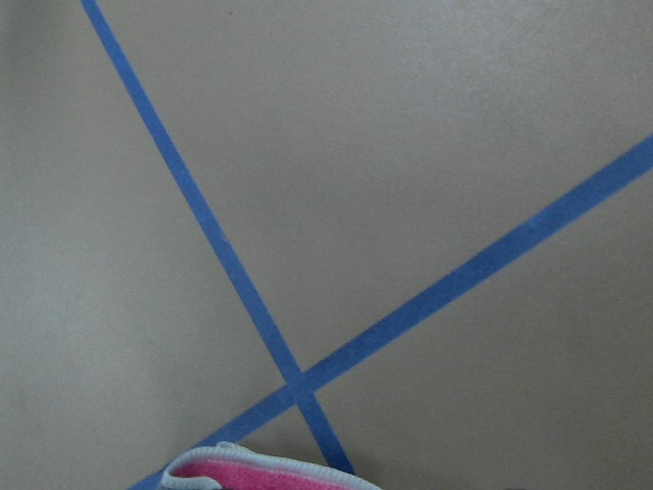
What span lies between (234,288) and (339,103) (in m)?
0.104

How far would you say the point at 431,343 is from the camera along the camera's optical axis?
18.9 cm

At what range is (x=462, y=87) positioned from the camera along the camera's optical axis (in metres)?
0.197

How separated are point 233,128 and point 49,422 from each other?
0.208 m

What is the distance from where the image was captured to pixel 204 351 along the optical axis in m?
0.238

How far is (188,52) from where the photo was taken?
0.271 m

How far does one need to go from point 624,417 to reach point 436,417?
0.210ft

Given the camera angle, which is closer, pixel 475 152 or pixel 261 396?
pixel 475 152

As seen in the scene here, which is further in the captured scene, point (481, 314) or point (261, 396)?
point (261, 396)

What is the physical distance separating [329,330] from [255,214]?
69 millimetres

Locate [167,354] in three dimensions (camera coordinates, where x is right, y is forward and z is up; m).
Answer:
(-0.084, 0.248, -0.059)

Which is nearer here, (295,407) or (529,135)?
(529,135)

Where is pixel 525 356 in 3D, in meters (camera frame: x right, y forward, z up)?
(0.073, 0.173, -0.042)

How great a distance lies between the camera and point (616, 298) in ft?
0.535

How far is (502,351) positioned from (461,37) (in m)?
0.131

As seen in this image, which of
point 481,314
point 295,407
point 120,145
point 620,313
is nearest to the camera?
point 620,313

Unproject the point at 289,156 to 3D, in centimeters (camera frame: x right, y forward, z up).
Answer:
(-1.8, 23.1, 4.3)

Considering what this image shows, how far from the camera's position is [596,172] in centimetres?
17.1

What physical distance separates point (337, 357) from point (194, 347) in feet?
0.265

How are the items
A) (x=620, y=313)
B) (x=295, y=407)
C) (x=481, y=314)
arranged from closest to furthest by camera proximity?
(x=620, y=313) < (x=481, y=314) < (x=295, y=407)

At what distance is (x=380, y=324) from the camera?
199 millimetres

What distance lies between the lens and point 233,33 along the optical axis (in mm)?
258

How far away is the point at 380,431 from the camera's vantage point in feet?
0.634
